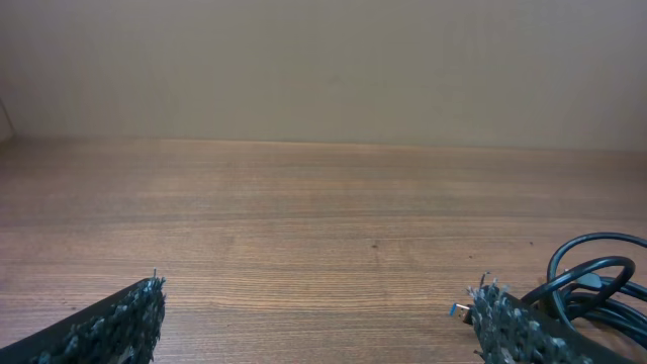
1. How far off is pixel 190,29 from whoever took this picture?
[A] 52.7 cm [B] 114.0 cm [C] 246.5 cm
A
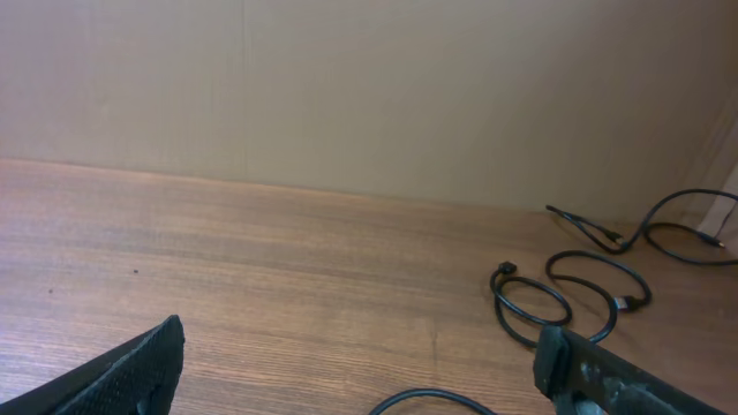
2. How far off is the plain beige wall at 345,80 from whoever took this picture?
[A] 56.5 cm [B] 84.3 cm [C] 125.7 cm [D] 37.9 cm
A
